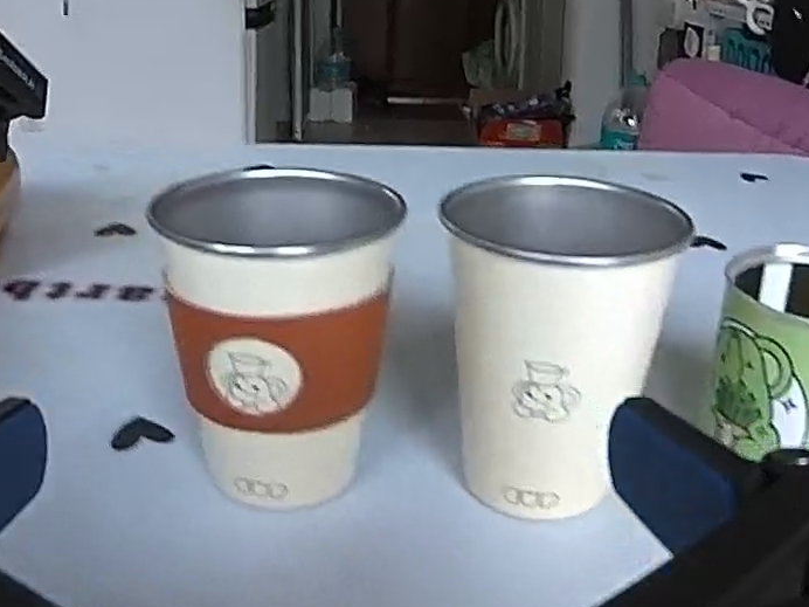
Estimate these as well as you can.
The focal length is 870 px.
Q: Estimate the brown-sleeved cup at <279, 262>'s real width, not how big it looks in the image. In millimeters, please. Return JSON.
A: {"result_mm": 65}
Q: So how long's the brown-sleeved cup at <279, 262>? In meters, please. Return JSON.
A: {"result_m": 0.115}
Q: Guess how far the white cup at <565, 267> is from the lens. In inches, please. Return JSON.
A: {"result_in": 9.2}
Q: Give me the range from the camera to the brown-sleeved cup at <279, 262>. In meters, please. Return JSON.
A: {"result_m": 0.241}
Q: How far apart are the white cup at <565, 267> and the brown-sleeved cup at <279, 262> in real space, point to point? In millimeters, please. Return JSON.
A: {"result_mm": 79}
